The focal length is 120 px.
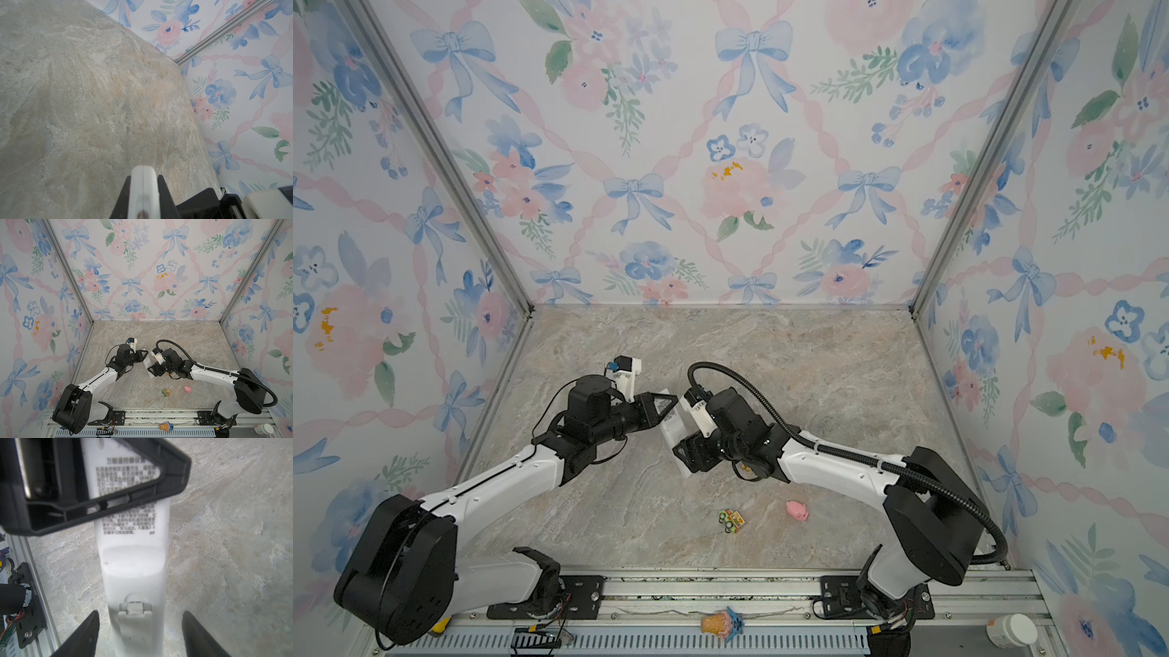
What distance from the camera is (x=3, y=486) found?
0.147 feet

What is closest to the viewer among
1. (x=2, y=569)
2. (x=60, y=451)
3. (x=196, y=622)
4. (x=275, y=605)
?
(x=60, y=451)

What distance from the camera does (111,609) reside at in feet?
0.311

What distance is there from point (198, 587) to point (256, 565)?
82 mm

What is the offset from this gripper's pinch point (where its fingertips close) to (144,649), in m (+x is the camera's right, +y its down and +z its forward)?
(0.004, 0.031, 0.010)

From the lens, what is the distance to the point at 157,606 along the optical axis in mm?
93

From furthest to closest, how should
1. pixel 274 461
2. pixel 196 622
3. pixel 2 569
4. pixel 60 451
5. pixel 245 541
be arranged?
pixel 2 569 → pixel 274 461 → pixel 245 541 → pixel 196 622 → pixel 60 451

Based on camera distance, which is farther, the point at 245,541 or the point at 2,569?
the point at 2,569

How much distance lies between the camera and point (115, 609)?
0.094 m

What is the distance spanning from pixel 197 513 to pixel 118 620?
21.0cm

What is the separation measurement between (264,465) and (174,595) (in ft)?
0.841

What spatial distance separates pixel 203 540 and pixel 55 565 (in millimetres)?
345

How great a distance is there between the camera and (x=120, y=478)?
0.208 feet

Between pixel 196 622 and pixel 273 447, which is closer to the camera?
pixel 196 622

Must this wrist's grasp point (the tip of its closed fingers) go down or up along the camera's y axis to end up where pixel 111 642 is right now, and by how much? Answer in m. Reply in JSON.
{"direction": "down", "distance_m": 0.101}

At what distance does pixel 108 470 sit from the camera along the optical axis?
0.062 meters

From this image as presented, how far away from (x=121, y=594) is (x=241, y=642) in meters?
0.174

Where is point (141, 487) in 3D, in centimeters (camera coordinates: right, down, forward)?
(-0.3, -2.8, 6.0)

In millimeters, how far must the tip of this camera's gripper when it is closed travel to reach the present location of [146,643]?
25

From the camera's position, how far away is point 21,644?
0.820ft

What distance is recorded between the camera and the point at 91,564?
26.9 cm

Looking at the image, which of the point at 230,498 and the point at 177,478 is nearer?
the point at 177,478

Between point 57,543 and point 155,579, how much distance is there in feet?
1.158

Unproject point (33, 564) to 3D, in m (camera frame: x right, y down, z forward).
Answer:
(-0.325, 0.045, 0.338)

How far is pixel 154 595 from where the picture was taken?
0.090m

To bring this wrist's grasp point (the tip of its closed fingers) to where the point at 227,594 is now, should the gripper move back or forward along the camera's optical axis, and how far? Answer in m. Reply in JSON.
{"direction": "forward", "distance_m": 0.085}

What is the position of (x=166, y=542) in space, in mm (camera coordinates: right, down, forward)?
(12, -3, 80)
